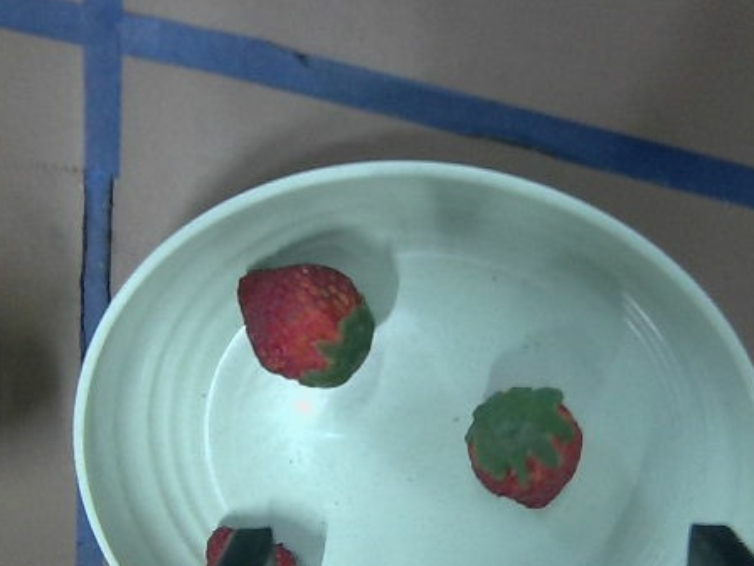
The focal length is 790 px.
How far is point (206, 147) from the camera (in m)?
0.207
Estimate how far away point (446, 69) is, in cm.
19.2
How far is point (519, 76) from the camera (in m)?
0.191
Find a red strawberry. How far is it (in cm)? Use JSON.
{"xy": [307, 319], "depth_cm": 19.5}
